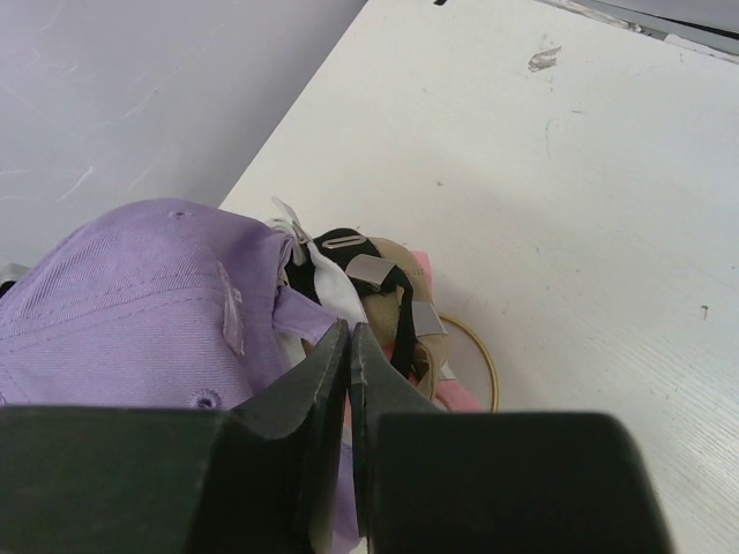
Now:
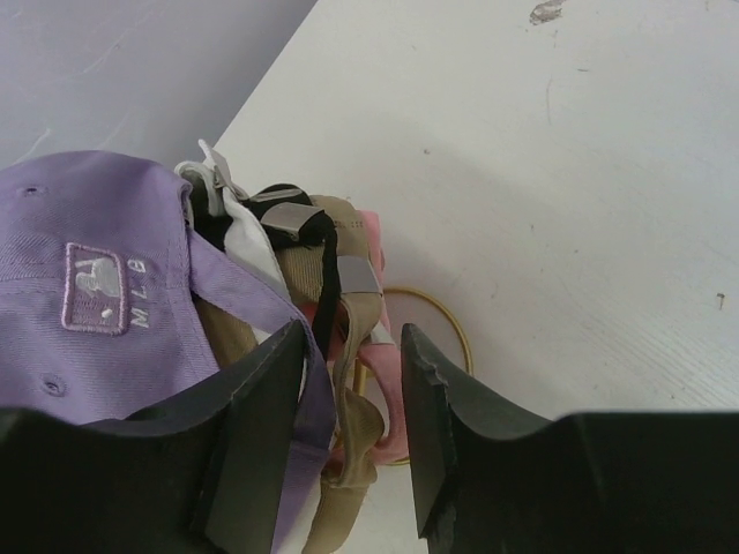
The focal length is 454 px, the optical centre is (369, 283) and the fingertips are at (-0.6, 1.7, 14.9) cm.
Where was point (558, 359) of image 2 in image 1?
[565, 366]
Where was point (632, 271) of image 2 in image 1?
[627, 288]
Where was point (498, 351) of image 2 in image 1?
[513, 361]
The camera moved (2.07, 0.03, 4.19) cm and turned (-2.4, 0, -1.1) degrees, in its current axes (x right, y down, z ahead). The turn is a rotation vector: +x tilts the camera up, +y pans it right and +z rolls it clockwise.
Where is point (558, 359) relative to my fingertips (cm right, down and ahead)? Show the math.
Match in image 1: (565, 366)
Lens distortion: small
Without the rotation = (565, 366) rotated by (2.4, 0, 1.1) degrees = (562, 350)
Parallax in y = 350 - 359 = -9 px, too small to triangulate
Estimated depth: about 31.3 cm
Right of the camera = (x - centre x) * depth / focal length = (558 - 369) * 31.3 / 454 = 13.0 cm
Down from the camera = (y - centre y) * depth / focal length = (359 - 283) * 31.3 / 454 = 5.2 cm
From the fingertips = (right, down, depth) - fingertips = (13.0, 5.2, 31.3) - (-0.6, 1.7, 14.9) = (13.6, 3.5, 16.4) cm
Between the fingers? no
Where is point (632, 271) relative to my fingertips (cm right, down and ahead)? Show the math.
Match in image 1: (627, 288)
Lens distortion: small
Without the rotation = (627, 288) rotated by (2.4, 0, 1.1) degrees = (627, 274)
Parallax in x = 627 - 632 = -5 px, too small to triangulate
Estimated depth: about 30.1 cm
Right of the camera: about 17.6 cm
Down from the camera: about -0.8 cm
From the fingertips = (right, down, depth) - fingertips = (17.6, -0.8, 30.1) - (-0.6, 1.7, 14.9) = (18.2, -2.5, 15.2) cm
Between the fingers? no
